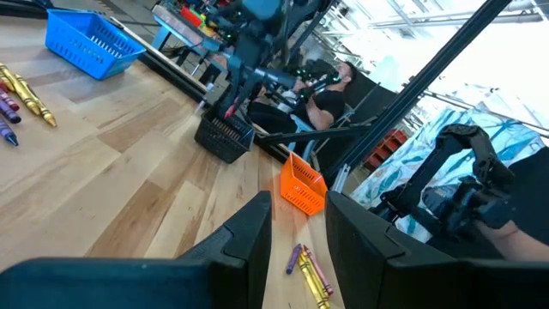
If the arms must not cross, with one working from the image's left and the other from its right, which object goes to the left arm, the yellow crayon at x=46, y=114 or the red crayon at x=305, y=249? the yellow crayon
If I drag the red crayon at x=305, y=249 straight toward the yellow crayon at x=46, y=114, which way does it move in the image, left or right? left
